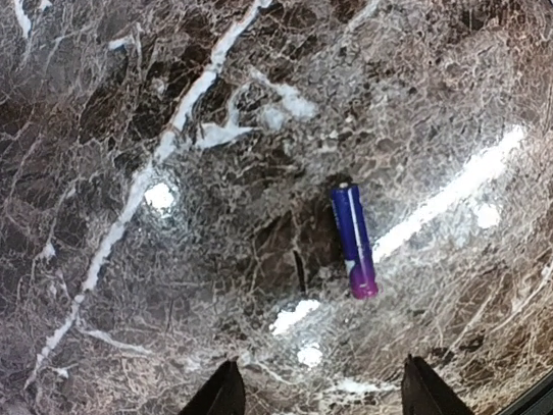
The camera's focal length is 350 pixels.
What is the projected distance from the fingertips to the bluish-purple battery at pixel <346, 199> along the approach direction?
1: 0.05 m
2: 0.03 m
Answer: 1
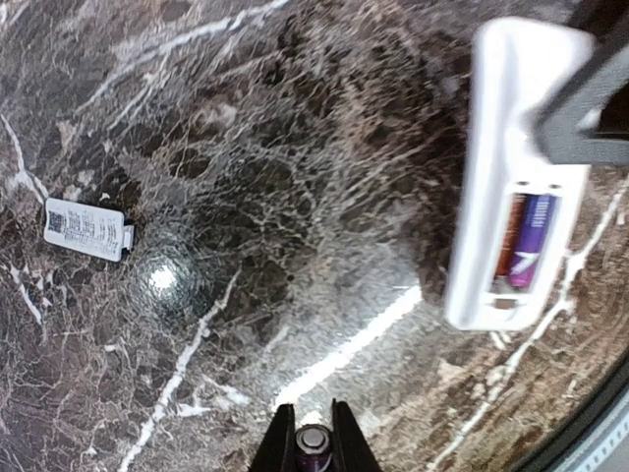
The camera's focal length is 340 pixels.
What is the projected distance from the fingertips to the purple battery at pixel <541, 206> along the approach direction?
1: 0.02 m
2: 0.04 m
Answer: 2
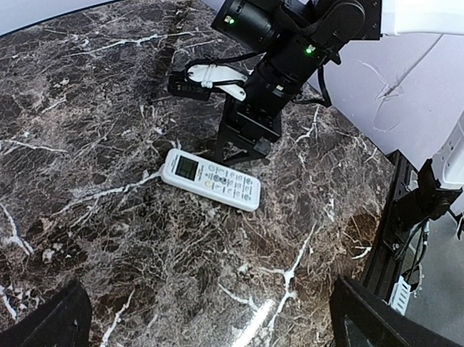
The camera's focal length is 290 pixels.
What is the projected distance from the fingertips to the white remote control along the approach direction?
1: 0.40 m
2: 0.26 m
3: 0.17 m
Answer: 2
